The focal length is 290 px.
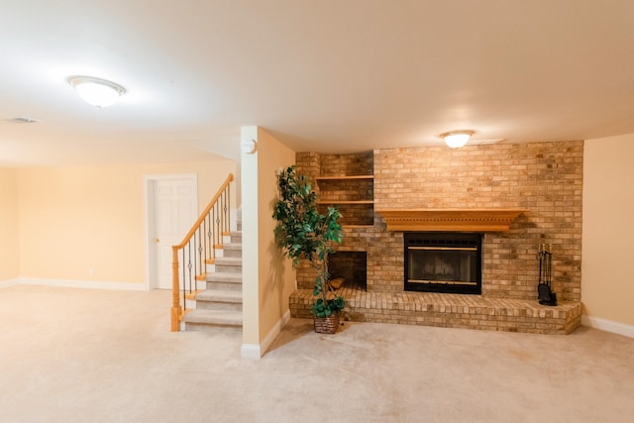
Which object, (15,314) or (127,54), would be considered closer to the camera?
(127,54)

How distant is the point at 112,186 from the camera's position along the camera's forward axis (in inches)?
213

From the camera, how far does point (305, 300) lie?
3900 mm

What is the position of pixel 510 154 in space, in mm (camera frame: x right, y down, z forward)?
(2505, -743, 3801)

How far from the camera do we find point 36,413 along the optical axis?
214cm

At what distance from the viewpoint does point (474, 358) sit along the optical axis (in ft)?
9.41

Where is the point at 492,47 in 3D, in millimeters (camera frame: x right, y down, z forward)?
(871, -814, 1455)

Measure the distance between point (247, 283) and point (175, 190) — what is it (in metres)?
3.13

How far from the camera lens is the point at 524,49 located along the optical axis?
1.47m

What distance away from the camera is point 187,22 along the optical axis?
1246 mm

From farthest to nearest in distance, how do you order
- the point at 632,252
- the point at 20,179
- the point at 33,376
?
the point at 20,179, the point at 632,252, the point at 33,376

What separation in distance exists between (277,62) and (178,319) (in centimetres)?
324

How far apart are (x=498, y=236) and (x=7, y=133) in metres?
5.87

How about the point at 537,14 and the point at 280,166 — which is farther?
the point at 280,166

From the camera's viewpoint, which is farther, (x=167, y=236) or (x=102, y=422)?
(x=167, y=236)

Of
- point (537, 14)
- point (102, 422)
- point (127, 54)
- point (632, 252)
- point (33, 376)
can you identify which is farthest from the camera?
point (632, 252)

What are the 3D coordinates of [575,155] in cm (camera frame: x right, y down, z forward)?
(321, -70, 365)

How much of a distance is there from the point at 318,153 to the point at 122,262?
163 inches

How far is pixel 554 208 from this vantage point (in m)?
3.74

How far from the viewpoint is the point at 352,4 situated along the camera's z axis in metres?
1.14

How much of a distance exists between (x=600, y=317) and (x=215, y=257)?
502 centimetres

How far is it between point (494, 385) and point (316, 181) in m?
3.07

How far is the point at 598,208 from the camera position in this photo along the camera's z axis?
355 cm
